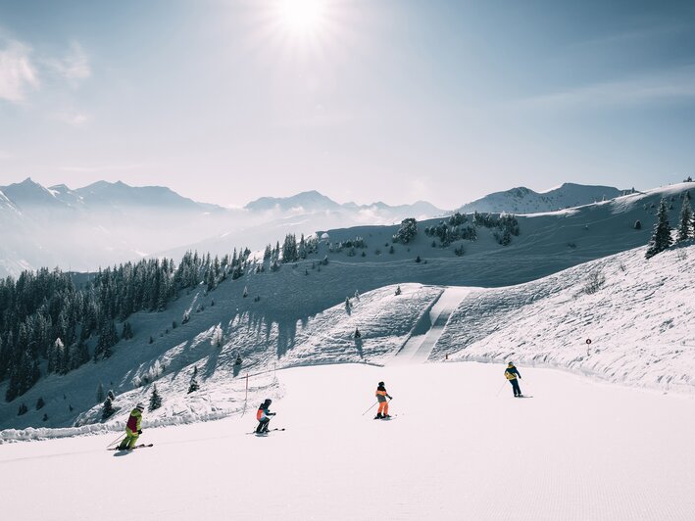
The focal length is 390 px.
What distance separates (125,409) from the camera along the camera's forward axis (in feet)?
167

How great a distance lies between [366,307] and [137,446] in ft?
197

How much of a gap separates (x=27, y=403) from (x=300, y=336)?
60380 mm

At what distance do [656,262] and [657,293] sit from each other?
38.3ft

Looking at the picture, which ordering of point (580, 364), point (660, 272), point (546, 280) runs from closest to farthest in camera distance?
point (580, 364) < point (660, 272) < point (546, 280)

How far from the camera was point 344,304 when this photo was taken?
79561mm

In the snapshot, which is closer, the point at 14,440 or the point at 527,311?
the point at 14,440

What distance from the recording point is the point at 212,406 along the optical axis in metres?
21.7

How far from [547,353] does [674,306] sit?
25.8 ft

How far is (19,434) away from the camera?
1360 centimetres

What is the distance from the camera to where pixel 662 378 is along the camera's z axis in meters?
16.0

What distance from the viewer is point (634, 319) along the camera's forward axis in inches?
1006

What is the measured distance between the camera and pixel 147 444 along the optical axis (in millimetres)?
12423

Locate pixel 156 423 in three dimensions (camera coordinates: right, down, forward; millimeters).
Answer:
(-8090, 6885, 16198)

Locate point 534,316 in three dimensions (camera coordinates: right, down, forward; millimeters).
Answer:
(19444, 5910, 41097)

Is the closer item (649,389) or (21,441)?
(21,441)

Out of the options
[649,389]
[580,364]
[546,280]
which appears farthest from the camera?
[546,280]

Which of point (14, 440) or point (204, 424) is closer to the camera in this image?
point (14, 440)

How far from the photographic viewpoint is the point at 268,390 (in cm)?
2489

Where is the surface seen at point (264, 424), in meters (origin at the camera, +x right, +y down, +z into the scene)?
(-3.00, 5.85, 13.78)

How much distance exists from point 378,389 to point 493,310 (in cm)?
4366

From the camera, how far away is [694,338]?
18.7 metres

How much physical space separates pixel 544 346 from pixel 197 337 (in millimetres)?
66664
